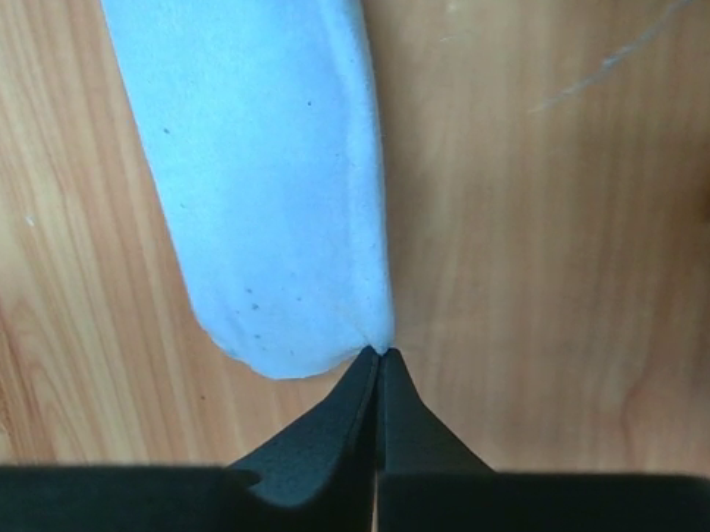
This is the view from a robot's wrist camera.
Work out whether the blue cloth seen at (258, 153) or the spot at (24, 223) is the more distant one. That's the spot at (24, 223).
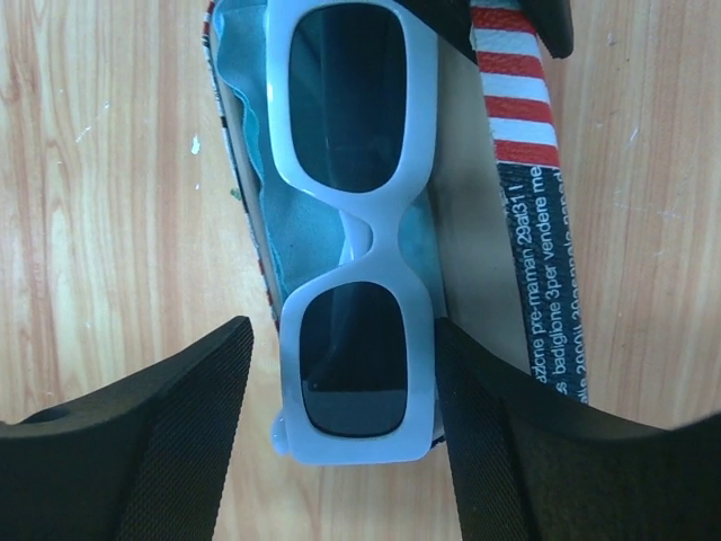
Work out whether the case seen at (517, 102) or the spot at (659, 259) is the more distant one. That's the spot at (659, 259).
